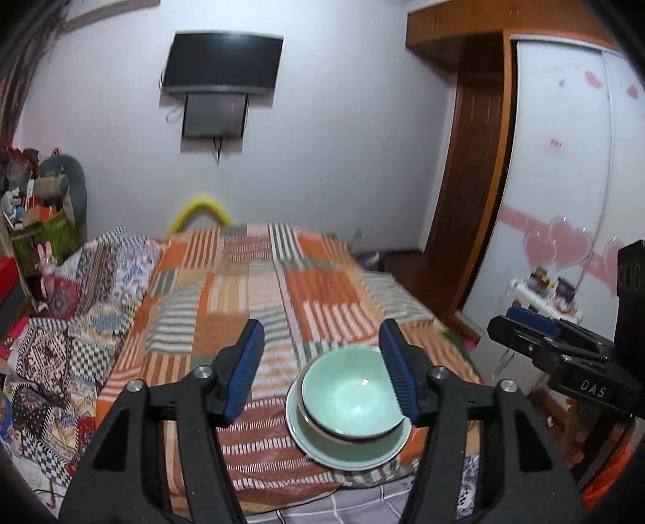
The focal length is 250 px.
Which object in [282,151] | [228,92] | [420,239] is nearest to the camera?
[228,92]

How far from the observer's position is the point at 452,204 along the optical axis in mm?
2097

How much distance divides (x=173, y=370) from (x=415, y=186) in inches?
92.83

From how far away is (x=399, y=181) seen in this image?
2.100 m

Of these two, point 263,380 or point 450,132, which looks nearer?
point 263,380

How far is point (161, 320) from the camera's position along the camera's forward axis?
0.441 metres

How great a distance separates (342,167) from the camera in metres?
1.816

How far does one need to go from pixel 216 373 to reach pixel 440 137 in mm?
2652

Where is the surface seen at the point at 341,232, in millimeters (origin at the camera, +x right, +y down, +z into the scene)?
(151, -239, 2086)

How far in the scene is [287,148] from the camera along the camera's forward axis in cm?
157.9

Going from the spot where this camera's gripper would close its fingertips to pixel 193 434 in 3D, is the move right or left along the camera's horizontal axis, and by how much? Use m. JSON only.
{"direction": "left", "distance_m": 0.037}

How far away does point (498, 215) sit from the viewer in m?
1.169

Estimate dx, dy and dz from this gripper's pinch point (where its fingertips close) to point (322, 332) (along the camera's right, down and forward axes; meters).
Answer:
(-0.002, 0.106, 0.341)

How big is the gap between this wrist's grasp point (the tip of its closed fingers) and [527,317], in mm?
191

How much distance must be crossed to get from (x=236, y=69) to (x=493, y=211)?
5.781 ft

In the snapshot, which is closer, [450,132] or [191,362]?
[191,362]

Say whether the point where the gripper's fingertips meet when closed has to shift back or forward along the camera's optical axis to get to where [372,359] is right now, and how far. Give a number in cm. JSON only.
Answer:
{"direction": "forward", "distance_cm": 21.0}

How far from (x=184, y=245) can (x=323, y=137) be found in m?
1.281

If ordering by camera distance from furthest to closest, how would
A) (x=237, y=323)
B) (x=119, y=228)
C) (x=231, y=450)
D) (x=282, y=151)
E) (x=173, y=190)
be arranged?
1. (x=282, y=151)
2. (x=173, y=190)
3. (x=119, y=228)
4. (x=237, y=323)
5. (x=231, y=450)

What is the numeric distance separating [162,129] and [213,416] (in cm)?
171.6

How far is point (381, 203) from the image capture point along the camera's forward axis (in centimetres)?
212.2

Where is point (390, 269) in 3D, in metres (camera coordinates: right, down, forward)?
(0.609, 0.080, 2.215)

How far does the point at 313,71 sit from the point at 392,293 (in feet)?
5.303

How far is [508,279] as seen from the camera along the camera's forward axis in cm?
113.1

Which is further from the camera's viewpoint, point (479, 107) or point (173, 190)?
point (479, 107)

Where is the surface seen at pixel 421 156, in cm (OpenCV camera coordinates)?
(91.9, -98.7, 207.0)

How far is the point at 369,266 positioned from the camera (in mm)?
1774
